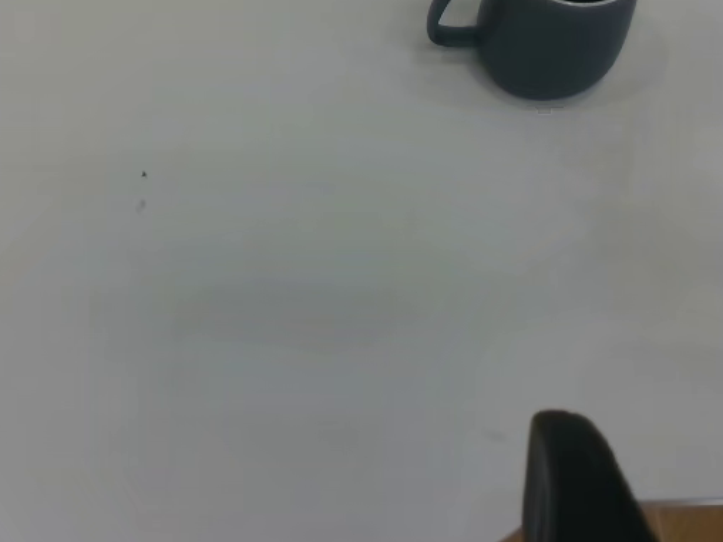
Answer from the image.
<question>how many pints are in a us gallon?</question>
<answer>there are 8 us pints in a us gallon.</answer>
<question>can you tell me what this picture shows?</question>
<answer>a pale, mostly empty tabletop with a dark mug near the top edge and a black gripper finger poking in at the bottom right.</answer>
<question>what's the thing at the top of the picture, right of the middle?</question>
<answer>it's a dark grey mug with a handle, partly cut off by the edge of the photo.</answer>
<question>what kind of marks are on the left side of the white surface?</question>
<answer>a couple of small dark specks</answer>
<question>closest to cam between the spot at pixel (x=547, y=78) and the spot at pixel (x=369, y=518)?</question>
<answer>The spot at pixel (x=369, y=518).</answer>
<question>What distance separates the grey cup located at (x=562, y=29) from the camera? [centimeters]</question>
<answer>53.3 cm.</answer>
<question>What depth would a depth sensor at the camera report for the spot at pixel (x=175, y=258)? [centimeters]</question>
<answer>53.5 cm.</answer>
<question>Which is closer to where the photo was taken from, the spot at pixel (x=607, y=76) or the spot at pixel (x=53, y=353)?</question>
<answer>The spot at pixel (x=53, y=353).</answer>
